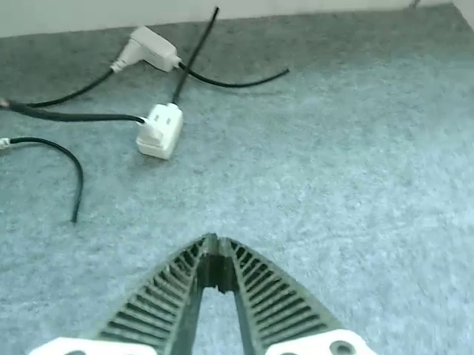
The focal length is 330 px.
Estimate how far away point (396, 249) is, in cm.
30.8
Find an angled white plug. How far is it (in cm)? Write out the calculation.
Position in the image: (158, 134)
Edge pixels: (153, 155), (166, 105)
Apparent size = sqrt((166 - 153)**2 + (155 - 105)**2) = 52 px
Real size ~ 5.1 cm
Depth = focal length * real size / apparent size = 330 * 5.1 / 52 = 32.4 cm
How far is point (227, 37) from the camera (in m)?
0.410
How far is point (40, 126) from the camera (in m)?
0.332
